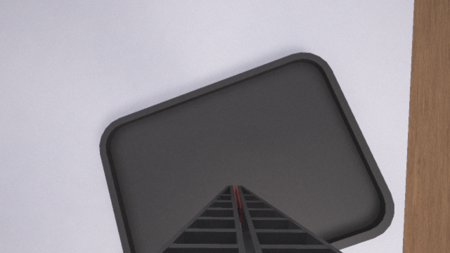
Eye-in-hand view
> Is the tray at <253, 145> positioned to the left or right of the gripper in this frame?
right
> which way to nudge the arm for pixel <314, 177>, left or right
right
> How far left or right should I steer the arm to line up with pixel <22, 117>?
0.265m left
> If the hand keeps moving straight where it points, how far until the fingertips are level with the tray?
roughly 0.089m
